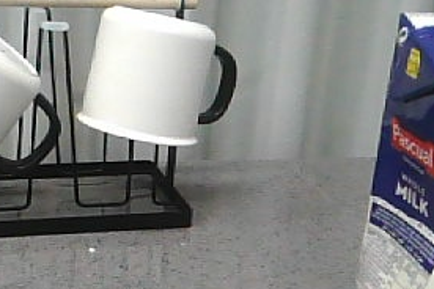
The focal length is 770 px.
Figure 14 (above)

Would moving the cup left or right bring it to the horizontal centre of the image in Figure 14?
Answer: Right
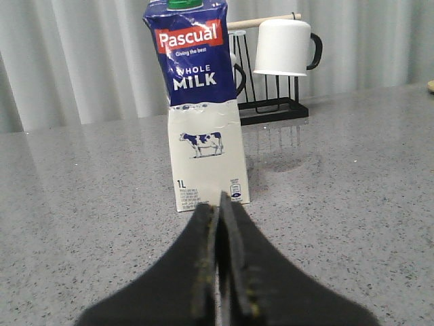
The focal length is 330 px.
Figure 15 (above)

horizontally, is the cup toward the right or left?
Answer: Right
